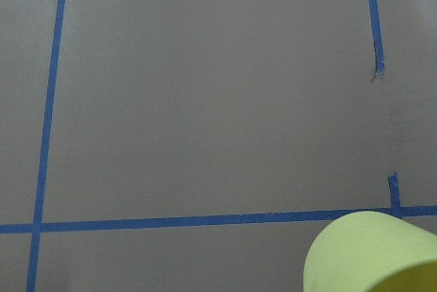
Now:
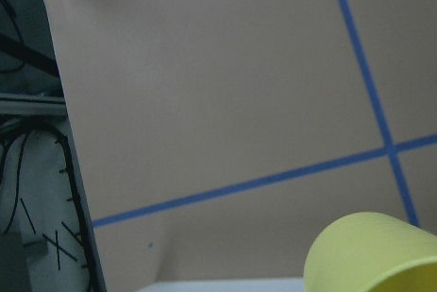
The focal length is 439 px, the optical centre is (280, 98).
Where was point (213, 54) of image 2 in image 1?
out of view
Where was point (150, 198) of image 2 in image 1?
out of view
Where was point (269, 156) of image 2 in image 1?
out of view
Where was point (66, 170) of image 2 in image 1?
out of view
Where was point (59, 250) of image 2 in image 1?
out of view
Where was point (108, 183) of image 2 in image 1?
out of view
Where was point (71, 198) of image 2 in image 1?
out of view
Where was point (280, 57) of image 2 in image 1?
[4, 92]
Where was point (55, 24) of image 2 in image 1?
out of view
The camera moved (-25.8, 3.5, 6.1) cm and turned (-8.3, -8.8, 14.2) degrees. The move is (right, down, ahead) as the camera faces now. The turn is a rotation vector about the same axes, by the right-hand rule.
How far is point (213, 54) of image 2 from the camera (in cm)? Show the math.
Same point in image 1: out of view, so can't triangulate
Depth: about 55.5 cm
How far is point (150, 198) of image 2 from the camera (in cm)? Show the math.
Same point in image 1: out of view, so can't triangulate
Depth: about 56.4 cm
